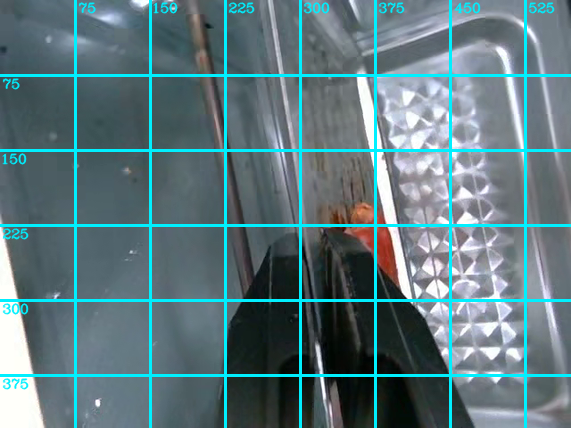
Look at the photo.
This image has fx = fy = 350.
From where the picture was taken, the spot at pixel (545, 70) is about 173 millimetres away.
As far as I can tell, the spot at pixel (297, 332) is 61 millimetres from the camera.
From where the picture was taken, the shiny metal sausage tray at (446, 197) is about 208 millimetres away.
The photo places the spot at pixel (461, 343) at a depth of 202 millimetres.
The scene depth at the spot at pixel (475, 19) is 188 millimetres.
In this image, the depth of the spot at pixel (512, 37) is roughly 184 millimetres.
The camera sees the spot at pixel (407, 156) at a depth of 211 millimetres.
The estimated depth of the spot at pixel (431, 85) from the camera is 205 millimetres.
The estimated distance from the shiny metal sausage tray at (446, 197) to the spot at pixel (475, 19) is 98 millimetres.
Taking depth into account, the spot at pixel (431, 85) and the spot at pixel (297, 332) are 193 millimetres apart.
